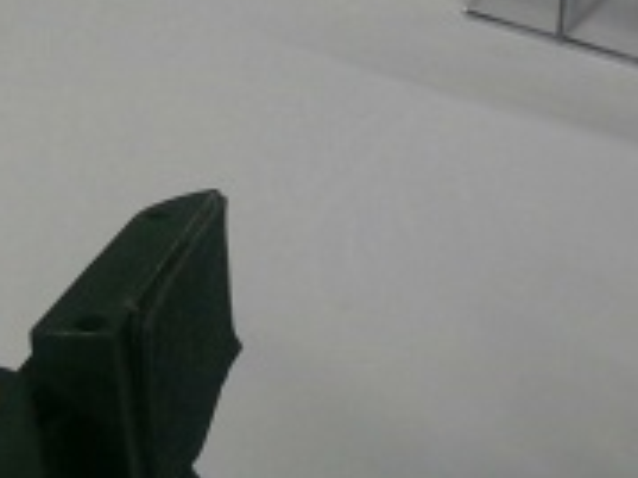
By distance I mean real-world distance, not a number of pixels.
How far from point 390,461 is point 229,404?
0.132 feet

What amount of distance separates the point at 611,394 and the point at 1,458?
0.138m

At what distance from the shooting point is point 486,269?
19.7 centimetres

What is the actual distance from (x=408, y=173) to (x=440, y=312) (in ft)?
0.176

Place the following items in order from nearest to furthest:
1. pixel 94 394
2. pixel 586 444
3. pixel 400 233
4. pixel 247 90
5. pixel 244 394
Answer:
pixel 94 394, pixel 586 444, pixel 244 394, pixel 400 233, pixel 247 90

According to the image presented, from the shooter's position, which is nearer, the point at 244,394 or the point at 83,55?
the point at 244,394

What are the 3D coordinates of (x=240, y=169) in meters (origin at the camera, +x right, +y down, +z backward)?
(-0.023, -0.021, -0.241)

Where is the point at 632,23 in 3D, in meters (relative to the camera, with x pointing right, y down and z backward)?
(0.101, -0.069, -0.239)

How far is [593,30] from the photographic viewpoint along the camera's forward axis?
250 millimetres

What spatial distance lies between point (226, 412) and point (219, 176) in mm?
84

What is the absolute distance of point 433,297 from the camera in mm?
194

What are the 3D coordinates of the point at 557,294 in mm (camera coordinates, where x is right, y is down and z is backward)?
(60, 14, -188)

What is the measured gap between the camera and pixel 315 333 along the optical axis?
0.630 feet

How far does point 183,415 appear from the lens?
8.8cm

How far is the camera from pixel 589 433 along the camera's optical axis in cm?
16.1

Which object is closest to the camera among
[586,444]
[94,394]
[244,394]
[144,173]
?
[94,394]

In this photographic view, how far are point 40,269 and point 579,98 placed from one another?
170 mm

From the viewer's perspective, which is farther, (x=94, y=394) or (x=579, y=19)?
(x=579, y=19)

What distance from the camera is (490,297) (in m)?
0.191

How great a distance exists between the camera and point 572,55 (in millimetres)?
258

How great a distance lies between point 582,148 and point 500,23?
7.4 cm

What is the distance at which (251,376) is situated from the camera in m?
0.186

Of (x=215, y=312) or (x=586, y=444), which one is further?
(x=586, y=444)
